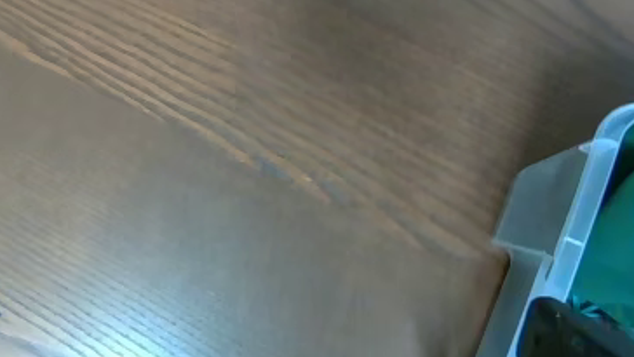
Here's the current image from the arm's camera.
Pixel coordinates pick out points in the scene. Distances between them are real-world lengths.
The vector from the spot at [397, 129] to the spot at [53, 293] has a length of 28.9 cm.
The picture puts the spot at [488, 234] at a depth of 45.1 cm.
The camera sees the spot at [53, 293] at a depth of 40.6 cm.
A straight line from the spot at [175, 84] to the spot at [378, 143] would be 16.5 cm long.
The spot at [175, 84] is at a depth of 43.0 cm.
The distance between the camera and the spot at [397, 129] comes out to 44.9 cm.
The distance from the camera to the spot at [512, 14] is 46.8 cm.
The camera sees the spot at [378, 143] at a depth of 44.6 cm.
